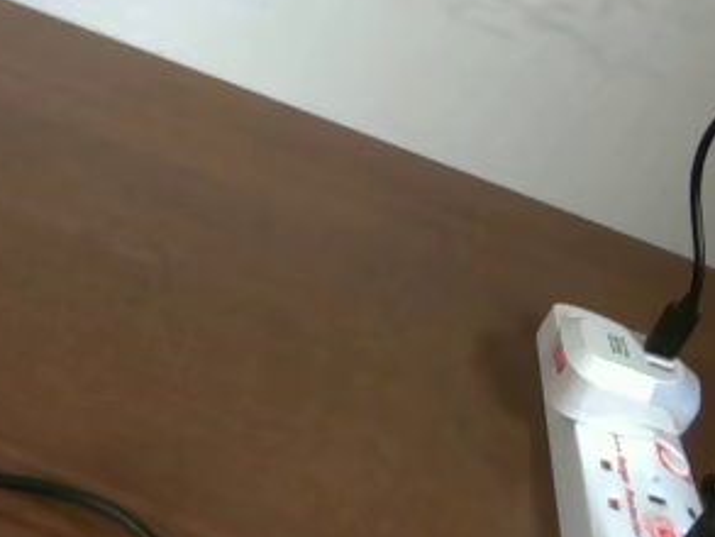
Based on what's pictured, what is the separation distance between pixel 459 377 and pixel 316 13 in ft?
1.009

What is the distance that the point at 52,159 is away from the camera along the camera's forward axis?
0.441m

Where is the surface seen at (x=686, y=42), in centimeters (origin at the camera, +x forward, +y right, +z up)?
(57.2, 24.2, 16.6)

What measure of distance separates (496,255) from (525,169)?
12.2 centimetres

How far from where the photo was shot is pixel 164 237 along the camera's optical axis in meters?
0.422

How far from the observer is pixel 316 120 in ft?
2.019

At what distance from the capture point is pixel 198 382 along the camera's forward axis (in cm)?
34.7

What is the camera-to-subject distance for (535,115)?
60.9cm

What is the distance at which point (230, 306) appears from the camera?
1.302 ft

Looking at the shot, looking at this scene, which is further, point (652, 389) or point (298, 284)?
point (298, 284)

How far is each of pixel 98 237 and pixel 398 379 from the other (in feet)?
0.550

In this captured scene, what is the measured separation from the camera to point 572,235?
614mm

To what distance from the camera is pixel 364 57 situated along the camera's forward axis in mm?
595

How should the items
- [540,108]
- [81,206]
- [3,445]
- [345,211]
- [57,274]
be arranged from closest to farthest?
[3,445]
[57,274]
[81,206]
[345,211]
[540,108]

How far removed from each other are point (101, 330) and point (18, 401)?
0.177 feet

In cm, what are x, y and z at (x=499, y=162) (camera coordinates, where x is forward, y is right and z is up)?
(63.2, 11.3, 8.6)

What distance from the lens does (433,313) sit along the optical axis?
0.456 m

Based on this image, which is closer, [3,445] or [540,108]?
[3,445]

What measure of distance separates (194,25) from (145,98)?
87 millimetres

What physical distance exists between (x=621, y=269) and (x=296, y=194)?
0.839 feet

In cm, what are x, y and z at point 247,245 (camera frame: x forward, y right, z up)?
(44.4, -6.1, 1.4)

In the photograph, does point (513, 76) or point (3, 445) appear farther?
point (513, 76)

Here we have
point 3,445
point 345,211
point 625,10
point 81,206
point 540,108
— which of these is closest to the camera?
point 3,445
